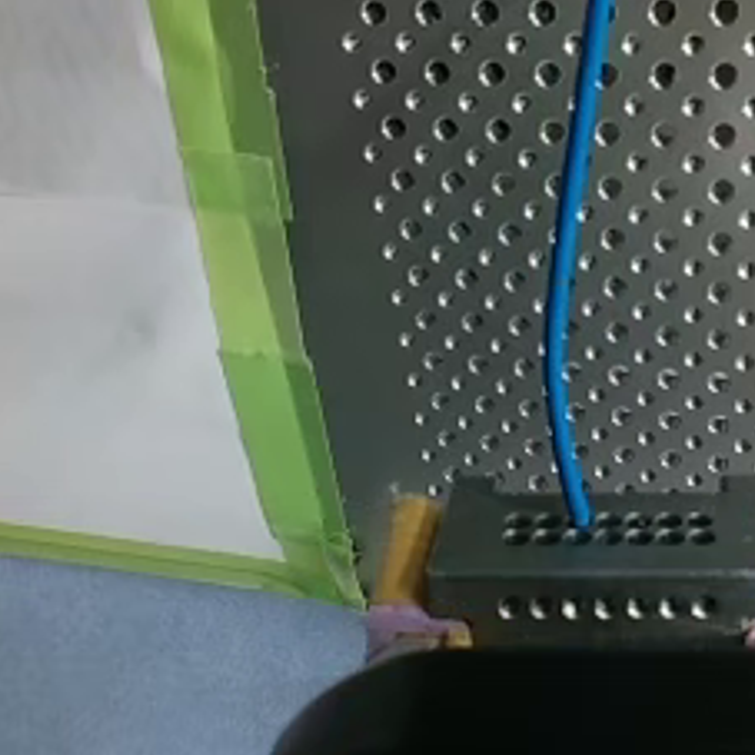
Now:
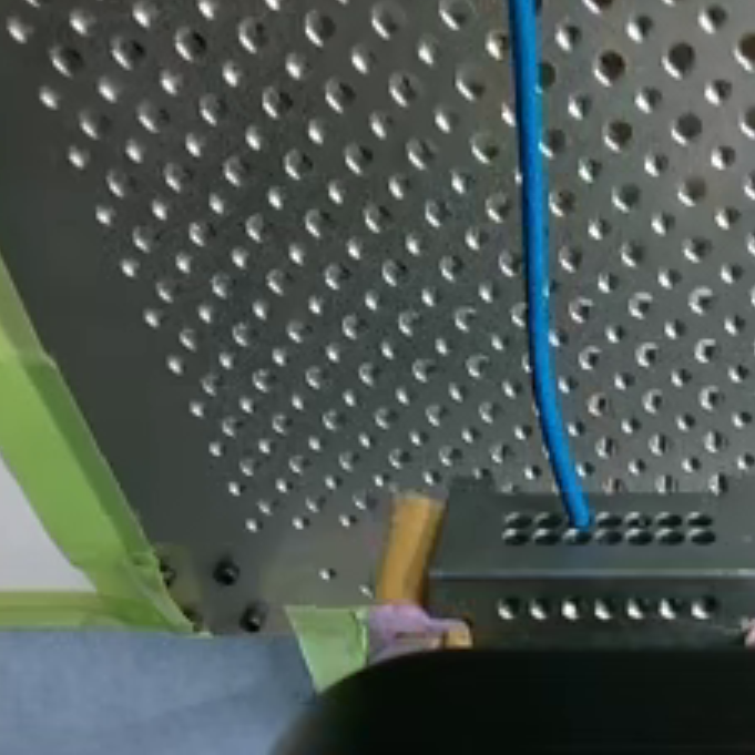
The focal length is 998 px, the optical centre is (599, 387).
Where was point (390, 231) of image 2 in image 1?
[623, 296]
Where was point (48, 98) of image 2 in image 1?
[369, 154]
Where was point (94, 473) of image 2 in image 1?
[316, 460]
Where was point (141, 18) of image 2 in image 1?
[465, 104]
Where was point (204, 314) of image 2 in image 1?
[448, 341]
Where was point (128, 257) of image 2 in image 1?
[399, 288]
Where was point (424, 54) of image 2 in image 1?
[687, 162]
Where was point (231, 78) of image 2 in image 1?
[524, 159]
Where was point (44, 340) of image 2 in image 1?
[307, 346]
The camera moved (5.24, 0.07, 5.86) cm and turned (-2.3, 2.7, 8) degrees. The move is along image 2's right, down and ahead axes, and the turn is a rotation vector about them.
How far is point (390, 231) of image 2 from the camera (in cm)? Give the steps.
In image 1: (623, 296)
Lens distortion: small
With the camera's turn undone = (623, 296) rotated by (2.3, -2.7, -8) degrees = (560, 256)
Parallax in x = 560 - 390 = 170 px
Pixels from centre = 560 - 599 = -39 px
Depth = (focal length × move right - pixels from centre × move ahead) / parallax = (998 × 5.24 - (-39) × 5.86) / 170 = (5229.52 - (-228.54)) / 170 = 5458.06 / 170 = 32.1 cm
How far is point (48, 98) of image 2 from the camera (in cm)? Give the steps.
In image 1: (369, 154)
Lens distortion: small
With the camera's turn undone = (369, 154) rotated by (2.3, -2.7, -8) degrees = (283, 147)
Parallax in x = 283 - 48 = 235 px
Pixels from centre = 283 - 599 = -316 px
Depth = (focal length × move right - pixels from centre × move ahead) / parallax = (998 × 5.24 - (-316) × 5.86) / 235 = (5229.52 - (-1851.76)) / 235 = 7081.28 / 235 = 30.1 cm
